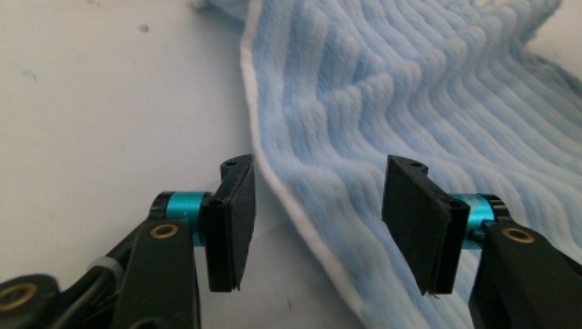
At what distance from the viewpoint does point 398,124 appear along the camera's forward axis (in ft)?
0.543

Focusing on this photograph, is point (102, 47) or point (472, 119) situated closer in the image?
point (102, 47)

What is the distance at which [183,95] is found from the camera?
0.144m

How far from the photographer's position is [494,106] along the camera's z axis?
0.194 m

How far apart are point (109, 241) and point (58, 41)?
11.2cm

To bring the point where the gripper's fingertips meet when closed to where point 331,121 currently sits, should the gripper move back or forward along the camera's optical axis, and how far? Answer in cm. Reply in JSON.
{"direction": "forward", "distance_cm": 3.2}

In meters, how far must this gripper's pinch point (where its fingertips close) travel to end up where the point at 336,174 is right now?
0.010

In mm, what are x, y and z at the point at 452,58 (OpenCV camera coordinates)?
(110, -73, 201)

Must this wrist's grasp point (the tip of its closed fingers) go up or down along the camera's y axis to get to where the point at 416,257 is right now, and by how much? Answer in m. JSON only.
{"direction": "down", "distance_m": 0.018}

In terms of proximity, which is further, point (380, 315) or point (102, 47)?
point (102, 47)

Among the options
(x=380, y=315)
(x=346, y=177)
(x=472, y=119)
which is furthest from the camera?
(x=472, y=119)

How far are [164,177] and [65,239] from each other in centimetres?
3.7

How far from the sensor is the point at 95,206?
10.7cm

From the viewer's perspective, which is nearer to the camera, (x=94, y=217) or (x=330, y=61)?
(x=94, y=217)

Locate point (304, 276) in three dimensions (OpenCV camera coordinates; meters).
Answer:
(0.004, 0.038, 0.102)

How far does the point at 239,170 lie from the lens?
0.088m

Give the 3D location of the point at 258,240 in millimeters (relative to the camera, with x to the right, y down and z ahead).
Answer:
(-12, 29, 113)

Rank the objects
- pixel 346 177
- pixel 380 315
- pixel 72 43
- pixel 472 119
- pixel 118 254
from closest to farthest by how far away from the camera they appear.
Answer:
1. pixel 118 254
2. pixel 380 315
3. pixel 346 177
4. pixel 72 43
5. pixel 472 119

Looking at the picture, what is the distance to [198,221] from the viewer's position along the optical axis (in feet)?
0.238

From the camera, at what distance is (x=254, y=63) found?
16.2cm

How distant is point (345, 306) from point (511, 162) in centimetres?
14.1

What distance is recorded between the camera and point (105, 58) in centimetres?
14.7

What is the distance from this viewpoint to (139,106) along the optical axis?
5.33 inches

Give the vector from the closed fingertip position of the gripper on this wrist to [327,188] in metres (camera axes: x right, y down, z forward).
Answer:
(0.004, 0.001, -0.003)

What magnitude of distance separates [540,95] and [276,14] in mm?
196

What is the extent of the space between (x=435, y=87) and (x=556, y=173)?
83 mm

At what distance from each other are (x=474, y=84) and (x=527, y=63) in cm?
7.4
